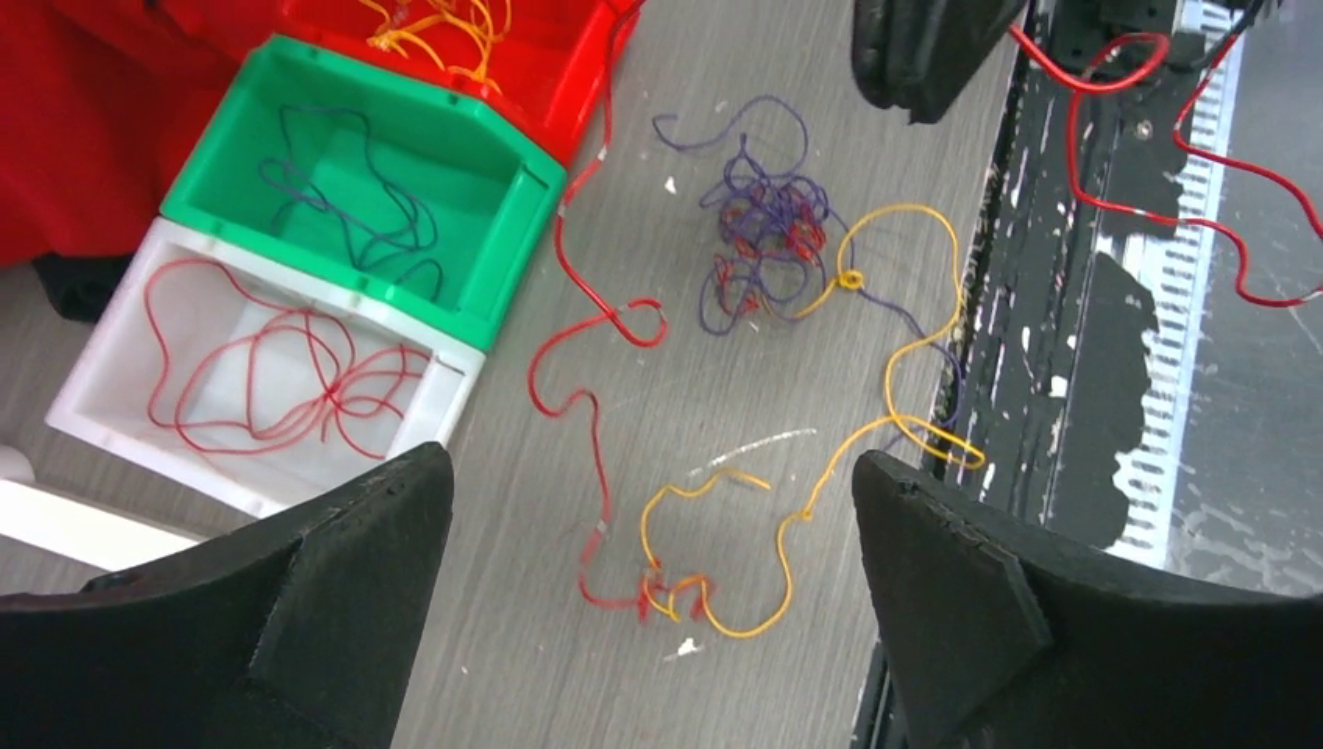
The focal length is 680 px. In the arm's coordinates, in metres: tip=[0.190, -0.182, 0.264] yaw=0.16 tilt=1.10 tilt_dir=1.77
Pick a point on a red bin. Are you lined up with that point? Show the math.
Red bin: pixel (531, 63)
Spot straight below the gripper: (687, 506)
Gap right in the picture ≈ -0.103 m
Gap up in the picture ≈ 0.292 m
Picture right, in the arm's axes = (cos(yaw), sin(yaw)) = (cos(0.16), sin(0.16)) = (0.987, 0.159)
Picture up, in the arm's axes = (-sin(yaw), cos(yaw)) = (-0.159, 0.987)
Move = gap right × picture right + gap up × picture up = -0.103 × (0.987, 0.159) + 0.292 × (-0.159, 0.987) = (-0.148, 0.272) m
Goal = tip + move = (0.190, -0.182) + (-0.148, 0.272) = (0.042, 0.090) m
Distance to move = √((-0.148)² + 0.272²) = 0.310 m
Lined up (within 0.02 m)? 0.310 ≥ 0.02, so no
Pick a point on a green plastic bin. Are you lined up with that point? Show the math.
Green plastic bin: pixel (461, 164)
Spot straight below the gripper: (687, 506)
Gap right in the picture ≈ -0.144 m
Gap up in the picture ≈ 0.215 m
Picture right, in the arm's axes = (cos(yaw), sin(yaw)) = (cos(0.16), sin(0.16)) = (0.987, 0.159)
Picture up, in the arm's axes = (-sin(yaw), cos(yaw)) = (-0.159, 0.987)
Move = gap right × picture right + gap up × picture up = -0.144 × (0.987, 0.159) + 0.215 × (-0.159, 0.987) = (-0.176, 0.189) m
Goal = tip + move = (0.190, -0.182) + (-0.176, 0.189) = (0.014, 0.007) m
Distance to move = √((-0.176)² + 0.189²) = 0.258 m
Lined up (within 0.02 m)? 0.258 ≥ 0.02, so no
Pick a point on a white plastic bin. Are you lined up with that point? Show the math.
White plastic bin: pixel (208, 315)
Spot straight below the gripper: (687, 506)
Gap right in the picture ≈ -0.281 m
Gap up in the picture ≈ 0.108 m
Picture right, in the arm's axes = (cos(yaw), sin(yaw)) = (cos(0.16), sin(0.16)) = (0.987, 0.159)
Picture up, in the arm's axes = (-sin(yaw), cos(yaw)) = (-0.159, 0.987)
Move = gap right × picture right + gap up × picture up = -0.281 × (0.987, 0.159) + 0.108 × (-0.159, 0.987) = (-0.295, 0.062) m
Goal = tip + move = (0.190, -0.182) + (-0.295, 0.062) = (-0.105, -0.120) m
Distance to move = √((-0.295)² + 0.062²) = 0.301 m
Lined up (within 0.02 m)? 0.301 ≥ 0.02, so no
